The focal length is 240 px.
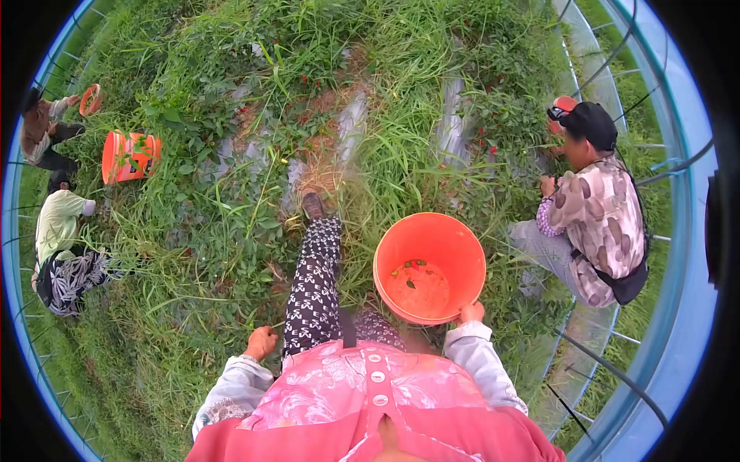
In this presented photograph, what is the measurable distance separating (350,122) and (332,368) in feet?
3.673

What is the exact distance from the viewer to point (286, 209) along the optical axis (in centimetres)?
98.1

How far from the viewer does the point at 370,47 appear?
967 mm

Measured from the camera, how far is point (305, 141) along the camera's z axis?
1072mm

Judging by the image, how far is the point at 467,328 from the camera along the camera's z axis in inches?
17.45

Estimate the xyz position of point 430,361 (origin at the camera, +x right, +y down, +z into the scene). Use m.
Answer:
(0.082, 0.163, 0.251)

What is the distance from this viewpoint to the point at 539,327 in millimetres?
901

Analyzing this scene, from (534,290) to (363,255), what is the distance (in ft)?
3.796

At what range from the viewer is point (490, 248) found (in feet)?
2.955

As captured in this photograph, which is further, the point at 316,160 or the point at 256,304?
the point at 316,160

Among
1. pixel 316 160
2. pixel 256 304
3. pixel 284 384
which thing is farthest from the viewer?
pixel 316 160

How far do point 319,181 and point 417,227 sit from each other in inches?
21.81

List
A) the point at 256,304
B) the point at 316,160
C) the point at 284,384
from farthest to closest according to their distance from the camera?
1. the point at 316,160
2. the point at 256,304
3. the point at 284,384

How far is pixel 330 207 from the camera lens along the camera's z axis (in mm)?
1100

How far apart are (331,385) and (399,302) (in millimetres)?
723

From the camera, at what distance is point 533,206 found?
33.50 inches

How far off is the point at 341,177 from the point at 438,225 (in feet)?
1.807

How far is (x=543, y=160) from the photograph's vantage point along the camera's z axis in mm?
1206

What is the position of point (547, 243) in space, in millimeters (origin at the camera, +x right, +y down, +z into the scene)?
(714, 55, 716)

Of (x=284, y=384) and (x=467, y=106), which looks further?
(x=467, y=106)

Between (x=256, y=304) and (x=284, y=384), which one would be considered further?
(x=256, y=304)

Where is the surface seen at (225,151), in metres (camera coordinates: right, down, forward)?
(-0.746, -0.423, 1.076)

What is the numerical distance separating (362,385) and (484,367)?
0.311m
